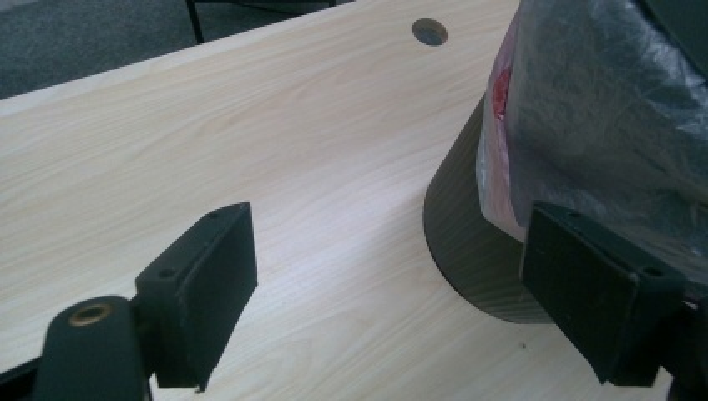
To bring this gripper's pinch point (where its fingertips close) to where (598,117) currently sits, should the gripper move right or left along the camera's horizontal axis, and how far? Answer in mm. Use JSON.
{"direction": "right", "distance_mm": 77}

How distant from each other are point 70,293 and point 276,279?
0.168 meters

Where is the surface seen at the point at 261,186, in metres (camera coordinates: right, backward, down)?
(-0.093, -0.361, -0.014)

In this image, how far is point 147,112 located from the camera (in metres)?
0.373

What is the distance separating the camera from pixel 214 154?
36.7 centimetres

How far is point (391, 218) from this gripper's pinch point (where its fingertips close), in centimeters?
25.7

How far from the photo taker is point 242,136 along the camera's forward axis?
1.245 ft

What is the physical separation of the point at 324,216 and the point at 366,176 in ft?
0.210

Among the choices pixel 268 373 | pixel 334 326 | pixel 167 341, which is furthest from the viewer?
pixel 334 326

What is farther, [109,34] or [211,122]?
[109,34]

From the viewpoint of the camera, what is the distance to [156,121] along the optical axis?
37.1 centimetres

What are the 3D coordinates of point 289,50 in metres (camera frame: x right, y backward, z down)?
(-0.078, -0.434, -0.180)

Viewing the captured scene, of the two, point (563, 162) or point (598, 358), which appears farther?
point (563, 162)

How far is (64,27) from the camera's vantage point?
1.184 meters

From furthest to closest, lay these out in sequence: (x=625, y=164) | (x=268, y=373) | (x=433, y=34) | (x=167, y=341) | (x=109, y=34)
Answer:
(x=109, y=34) > (x=433, y=34) > (x=268, y=373) > (x=625, y=164) > (x=167, y=341)

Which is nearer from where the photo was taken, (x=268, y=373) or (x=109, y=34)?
(x=268, y=373)

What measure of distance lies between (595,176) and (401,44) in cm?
37.7

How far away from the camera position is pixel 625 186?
0.135 meters

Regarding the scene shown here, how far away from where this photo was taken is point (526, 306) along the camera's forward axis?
0.903ft

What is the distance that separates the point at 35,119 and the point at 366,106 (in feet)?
1.097

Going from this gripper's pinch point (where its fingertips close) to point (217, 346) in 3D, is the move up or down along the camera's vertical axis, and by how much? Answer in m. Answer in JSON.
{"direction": "down", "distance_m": 0.023}

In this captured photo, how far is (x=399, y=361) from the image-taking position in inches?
12.48

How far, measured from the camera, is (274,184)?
14.34 inches

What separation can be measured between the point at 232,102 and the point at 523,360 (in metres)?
0.390

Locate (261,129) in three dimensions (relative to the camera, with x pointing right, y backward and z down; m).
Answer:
(-0.100, -0.386, -0.076)

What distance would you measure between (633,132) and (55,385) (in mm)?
156

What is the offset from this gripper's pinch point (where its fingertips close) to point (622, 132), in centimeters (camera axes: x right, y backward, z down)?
(8.1, -0.9, -3.1)
